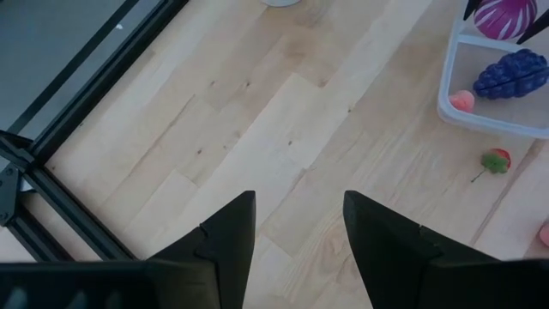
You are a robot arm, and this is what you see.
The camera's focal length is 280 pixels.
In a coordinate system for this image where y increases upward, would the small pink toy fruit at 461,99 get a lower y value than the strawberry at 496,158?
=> No
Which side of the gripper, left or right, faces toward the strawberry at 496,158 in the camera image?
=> Right
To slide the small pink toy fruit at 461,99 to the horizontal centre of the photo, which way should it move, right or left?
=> Left
